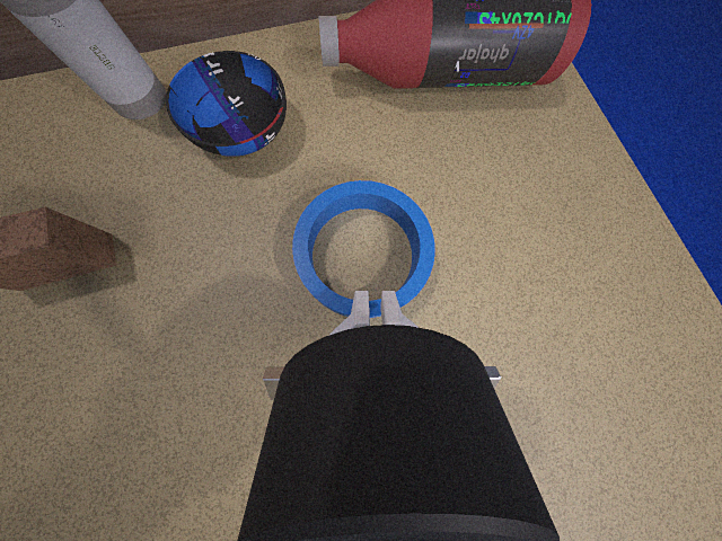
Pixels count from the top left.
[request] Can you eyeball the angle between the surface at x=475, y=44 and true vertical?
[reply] 32°
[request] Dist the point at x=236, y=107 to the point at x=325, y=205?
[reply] 12.8cm
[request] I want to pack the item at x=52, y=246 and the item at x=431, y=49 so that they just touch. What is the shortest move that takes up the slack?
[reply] 20.3cm
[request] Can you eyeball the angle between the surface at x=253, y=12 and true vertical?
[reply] 0°
